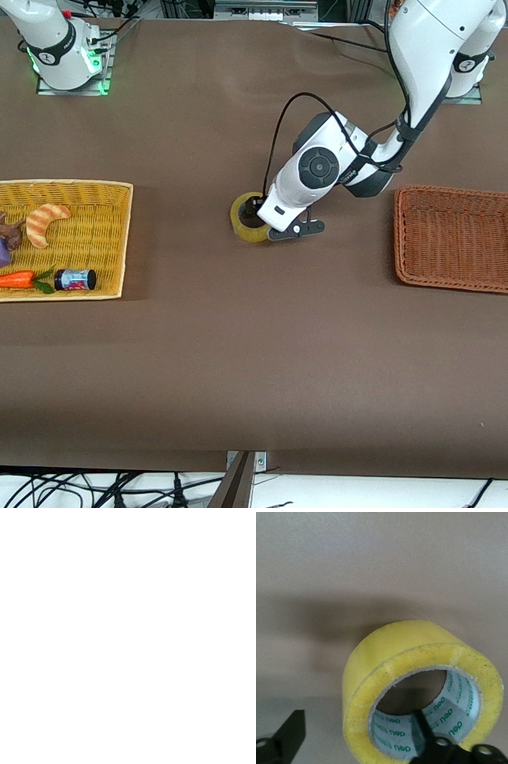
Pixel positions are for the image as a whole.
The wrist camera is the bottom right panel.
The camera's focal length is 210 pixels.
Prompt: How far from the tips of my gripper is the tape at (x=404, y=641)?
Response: roughly 7.8cm

